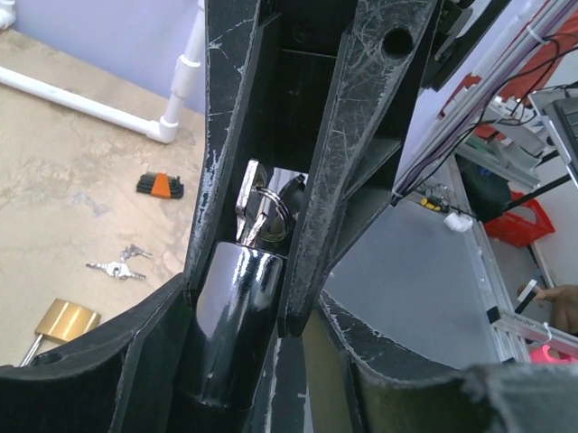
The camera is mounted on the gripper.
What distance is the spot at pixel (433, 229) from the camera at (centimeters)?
Close to 94.0 centimeters.
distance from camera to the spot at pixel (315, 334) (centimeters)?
The spot at pixel (315, 334) sits about 10.4 centimeters away.
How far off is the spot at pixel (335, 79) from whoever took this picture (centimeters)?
The spot at pixel (335, 79) sits about 10.5 centimeters away.
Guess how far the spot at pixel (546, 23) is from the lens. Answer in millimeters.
I'd estimate 615 millimeters.
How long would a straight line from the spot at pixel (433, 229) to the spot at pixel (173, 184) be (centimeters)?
~61.7 centimeters
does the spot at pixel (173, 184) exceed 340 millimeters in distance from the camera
yes
